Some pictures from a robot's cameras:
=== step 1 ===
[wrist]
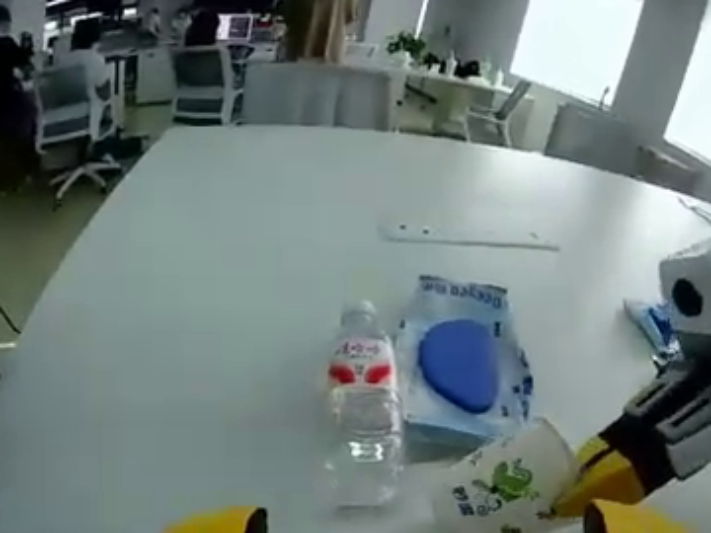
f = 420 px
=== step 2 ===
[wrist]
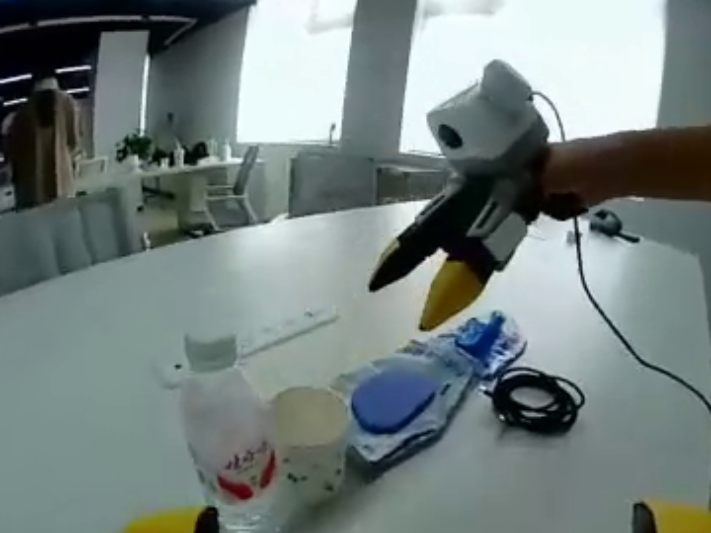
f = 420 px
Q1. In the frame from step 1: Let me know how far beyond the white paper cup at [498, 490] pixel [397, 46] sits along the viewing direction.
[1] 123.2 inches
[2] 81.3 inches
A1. 1

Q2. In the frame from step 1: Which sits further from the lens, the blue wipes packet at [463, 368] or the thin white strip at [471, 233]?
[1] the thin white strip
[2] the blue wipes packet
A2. 1

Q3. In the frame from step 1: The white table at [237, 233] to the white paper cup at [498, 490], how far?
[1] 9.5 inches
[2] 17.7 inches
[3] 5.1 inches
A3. 2

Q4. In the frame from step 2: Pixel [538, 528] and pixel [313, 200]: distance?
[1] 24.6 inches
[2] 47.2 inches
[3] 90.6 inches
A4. 3

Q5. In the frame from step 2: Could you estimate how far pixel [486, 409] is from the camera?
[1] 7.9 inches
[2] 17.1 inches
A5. 2

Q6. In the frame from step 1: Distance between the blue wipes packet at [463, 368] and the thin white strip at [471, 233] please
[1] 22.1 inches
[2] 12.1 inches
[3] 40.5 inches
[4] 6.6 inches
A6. 2

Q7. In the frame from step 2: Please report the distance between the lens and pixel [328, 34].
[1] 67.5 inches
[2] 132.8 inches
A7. 2

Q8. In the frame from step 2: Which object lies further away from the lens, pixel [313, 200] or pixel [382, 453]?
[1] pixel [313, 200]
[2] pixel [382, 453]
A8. 1

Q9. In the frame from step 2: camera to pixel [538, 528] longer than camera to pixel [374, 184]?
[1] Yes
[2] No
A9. 2

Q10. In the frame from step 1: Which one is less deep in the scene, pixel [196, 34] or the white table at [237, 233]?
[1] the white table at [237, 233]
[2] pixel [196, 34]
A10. 1

